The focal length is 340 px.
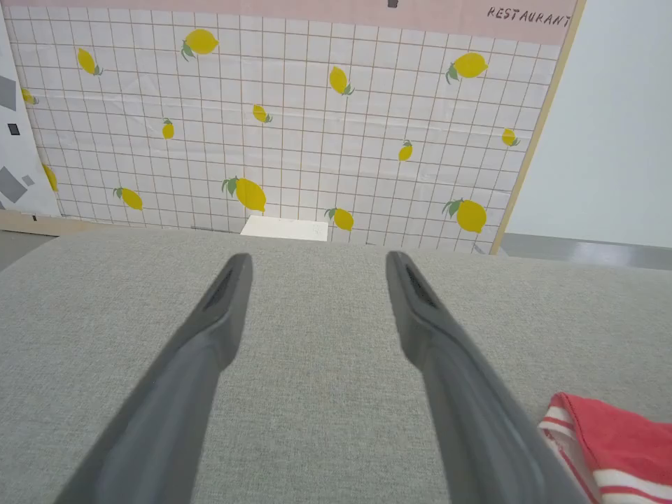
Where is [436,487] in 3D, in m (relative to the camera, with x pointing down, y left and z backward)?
(0.127, -0.054, -0.189)

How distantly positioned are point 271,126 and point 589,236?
3.538ft

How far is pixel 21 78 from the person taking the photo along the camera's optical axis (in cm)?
72.9

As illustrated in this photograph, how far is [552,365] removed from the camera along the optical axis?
0.901 feet

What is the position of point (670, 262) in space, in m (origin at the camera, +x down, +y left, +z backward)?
(0.037, -1.150, -1.221)

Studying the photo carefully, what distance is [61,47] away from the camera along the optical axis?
69.8 cm

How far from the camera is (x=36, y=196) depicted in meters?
0.904

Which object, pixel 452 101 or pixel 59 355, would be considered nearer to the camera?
pixel 59 355

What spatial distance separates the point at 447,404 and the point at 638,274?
1.680 feet

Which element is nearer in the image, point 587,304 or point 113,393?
point 113,393

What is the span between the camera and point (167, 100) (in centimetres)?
76.9

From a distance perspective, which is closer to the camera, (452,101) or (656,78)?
(452,101)

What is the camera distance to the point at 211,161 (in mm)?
852

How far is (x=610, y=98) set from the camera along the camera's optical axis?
93.9 cm

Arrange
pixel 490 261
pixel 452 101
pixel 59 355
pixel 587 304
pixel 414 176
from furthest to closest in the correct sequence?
pixel 414 176, pixel 452 101, pixel 490 261, pixel 587 304, pixel 59 355

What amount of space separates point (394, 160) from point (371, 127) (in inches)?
4.02

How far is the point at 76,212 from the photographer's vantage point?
3.063ft

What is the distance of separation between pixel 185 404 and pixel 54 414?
0.206 meters

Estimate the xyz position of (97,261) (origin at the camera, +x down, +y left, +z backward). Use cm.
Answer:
(1.0, 25.5, -34.1)

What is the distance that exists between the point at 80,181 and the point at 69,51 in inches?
13.28

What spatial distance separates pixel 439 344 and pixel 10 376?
0.949 ft

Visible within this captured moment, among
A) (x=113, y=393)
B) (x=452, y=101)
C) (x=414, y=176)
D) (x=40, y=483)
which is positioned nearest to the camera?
(x=40, y=483)

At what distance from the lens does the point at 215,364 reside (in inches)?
3.03
